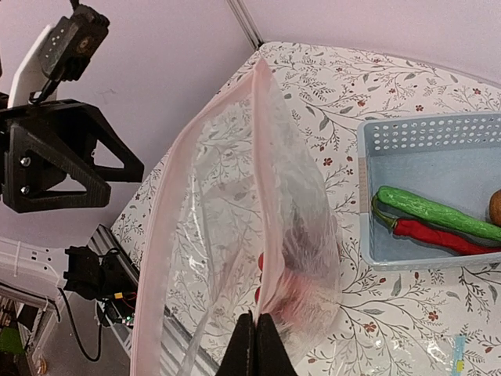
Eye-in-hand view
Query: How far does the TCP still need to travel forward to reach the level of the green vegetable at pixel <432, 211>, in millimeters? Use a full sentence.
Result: Looking down the gripper's axis, the fingertips are behind the green vegetable at pixel <432, 211> by 193 millimeters.
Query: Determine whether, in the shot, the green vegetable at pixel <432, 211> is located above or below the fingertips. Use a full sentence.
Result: The green vegetable at pixel <432, 211> appears above the fingertips in the shot.
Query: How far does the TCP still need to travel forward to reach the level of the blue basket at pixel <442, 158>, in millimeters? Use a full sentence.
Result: Looking down the gripper's axis, the fingertips are behind the blue basket at pixel <442, 158> by 275 millimeters.
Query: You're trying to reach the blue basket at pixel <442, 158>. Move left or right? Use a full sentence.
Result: In the photo, the blue basket at pixel <442, 158> is found to the right of the gripper.
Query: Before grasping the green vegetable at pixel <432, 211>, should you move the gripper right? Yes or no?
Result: Yes
